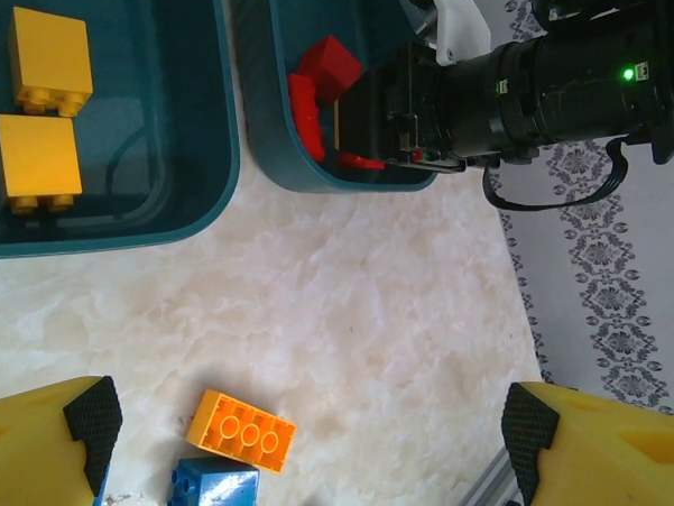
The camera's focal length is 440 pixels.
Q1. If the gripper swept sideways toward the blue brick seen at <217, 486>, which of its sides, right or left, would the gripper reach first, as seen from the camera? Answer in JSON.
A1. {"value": "right"}

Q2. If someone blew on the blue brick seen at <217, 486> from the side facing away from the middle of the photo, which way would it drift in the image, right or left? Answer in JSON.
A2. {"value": "right"}

